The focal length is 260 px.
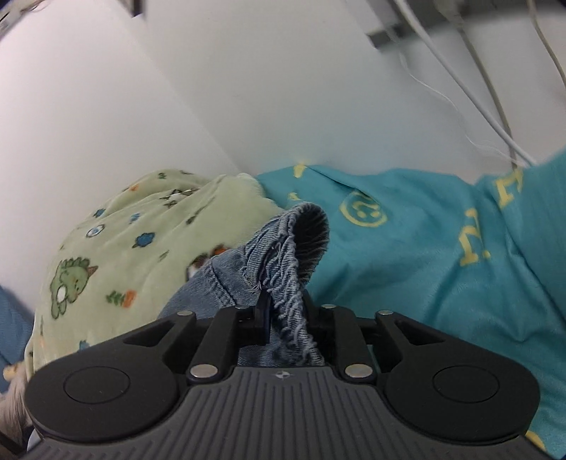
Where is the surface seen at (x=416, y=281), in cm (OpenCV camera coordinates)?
(10.1, 3.8, 18.1)

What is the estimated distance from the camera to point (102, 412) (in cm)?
3.4

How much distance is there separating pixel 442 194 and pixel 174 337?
25.5 centimetres

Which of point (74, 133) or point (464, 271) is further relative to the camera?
point (74, 133)

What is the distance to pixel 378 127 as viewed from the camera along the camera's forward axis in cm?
34.1

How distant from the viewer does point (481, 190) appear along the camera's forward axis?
187 mm

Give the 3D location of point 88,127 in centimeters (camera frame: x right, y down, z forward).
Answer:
(-78.9, -41.7, 78.3)

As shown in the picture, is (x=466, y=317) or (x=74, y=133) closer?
(x=466, y=317)

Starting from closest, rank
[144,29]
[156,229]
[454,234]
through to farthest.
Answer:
[454,234], [156,229], [144,29]

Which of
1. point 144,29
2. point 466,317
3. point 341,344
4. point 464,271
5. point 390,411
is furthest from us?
point 144,29

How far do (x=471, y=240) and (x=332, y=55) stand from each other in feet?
0.94

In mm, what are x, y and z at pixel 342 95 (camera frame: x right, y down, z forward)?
(85, -199, 343)

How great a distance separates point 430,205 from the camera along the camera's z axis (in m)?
0.24

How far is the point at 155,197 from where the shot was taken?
0.75m

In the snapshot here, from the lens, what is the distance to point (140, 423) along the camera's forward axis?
1.38 inches

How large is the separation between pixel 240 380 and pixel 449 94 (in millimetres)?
304

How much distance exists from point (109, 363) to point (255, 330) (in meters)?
0.05

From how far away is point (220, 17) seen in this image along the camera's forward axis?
36.9cm

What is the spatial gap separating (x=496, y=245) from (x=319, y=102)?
347 millimetres

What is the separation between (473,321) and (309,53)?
37.7 cm

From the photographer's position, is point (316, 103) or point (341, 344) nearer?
point (341, 344)

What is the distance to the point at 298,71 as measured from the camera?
1.209ft

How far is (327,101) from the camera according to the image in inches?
14.97
